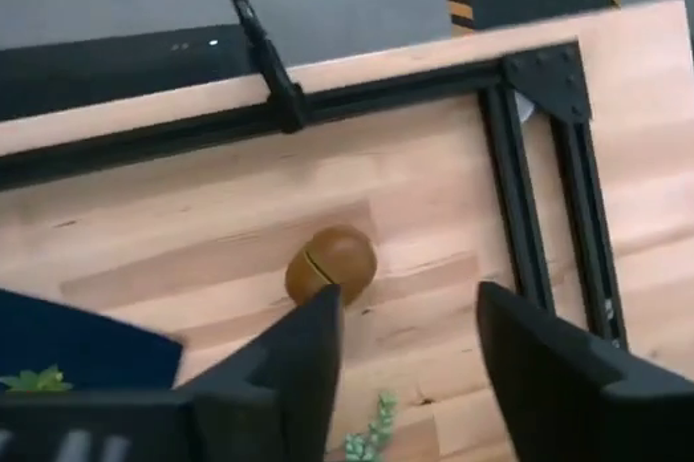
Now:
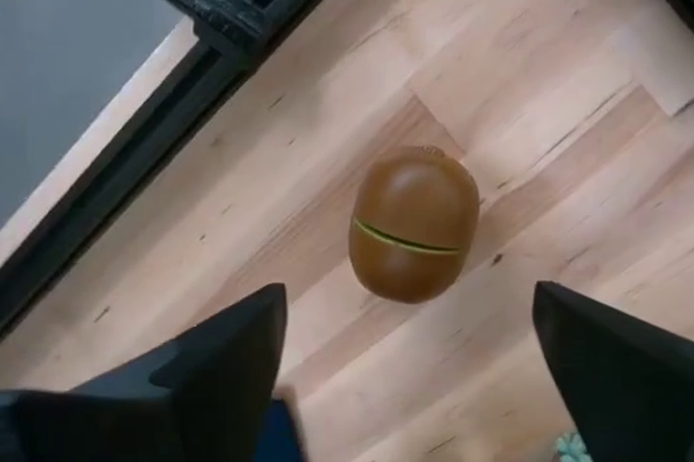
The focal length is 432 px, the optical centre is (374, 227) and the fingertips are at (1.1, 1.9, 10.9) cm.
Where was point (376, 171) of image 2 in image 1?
[330, 230]
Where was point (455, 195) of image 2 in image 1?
[366, 266]
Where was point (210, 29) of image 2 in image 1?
[277, 102]
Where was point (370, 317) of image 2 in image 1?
[275, 313]
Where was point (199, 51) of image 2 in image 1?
[263, 107]
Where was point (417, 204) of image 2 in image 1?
[346, 261]
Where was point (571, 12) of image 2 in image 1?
[461, 201]
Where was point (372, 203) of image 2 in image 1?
[320, 248]
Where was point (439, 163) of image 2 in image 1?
[366, 244]
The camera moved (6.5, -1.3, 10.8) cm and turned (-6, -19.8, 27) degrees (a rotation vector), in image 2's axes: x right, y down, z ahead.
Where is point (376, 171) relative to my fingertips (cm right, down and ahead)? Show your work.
Same point in image 1: (330, 230)
Lens distortion: small
Without the rotation = (330, 230) rotated by (6, 19.8, -27) degrees = (472, 170)
Parallax in x = 472 - 376 = 96 px
Pixels from centre = 472 - 374 = 98 px
Depth = (focal length * move right - pixels from centre * move ahead) / parallax = (432 * 6.5 - 98 * 10.8) / 96 = (2808 - 1058.4) / 96 = 1749.6 / 96 = 18.2 cm
Right of the camera = (x - centre x) * depth / focal length = (376 - 374) * 18.2 / 432 = 0.1 cm
Down from the camera = (y - centre y) * depth / focal length = (171 - 227) * 18.2 / 432 = -2.4 cm
Offset = (right, down, depth) - fingertips = (0.1, -2.4, 18.2) - (1.1, 1.9, 10.9) = (-1.0, -4.3, 7.3) cm
Between the fingers? no
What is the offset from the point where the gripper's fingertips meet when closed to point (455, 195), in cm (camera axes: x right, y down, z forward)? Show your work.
Same point in image 1: (366, 266)
Lens distortion: small
Without the rotation = (366, 266) rotated by (6, 19.8, -27) degrees = (524, 186)
Parallax in x = 524 - 455 = 69 px
Pixels from centre = 524 - 374 = 150 px
Depth = (focal length * move right - pixels from centre * move ahead) / parallax = (432 * 6.5 - 150 * 10.8) / 69 = (2808 - 1620) / 69 = 1188 / 69 = 17.2 cm
Right of the camera = (x - centre x) * depth / focal length = (455 - 374) * 17.2 / 432 = 3.2 cm
Down from the camera = (y - centre y) * depth / focal length = (195 - 227) * 17.2 / 432 = -1.3 cm
Offset = (right, down, depth) - fingertips = (3.2, -1.3, 17.2) - (1.1, 1.9, 10.9) = (2.1, -3.2, 6.3) cm
Between the fingers? no
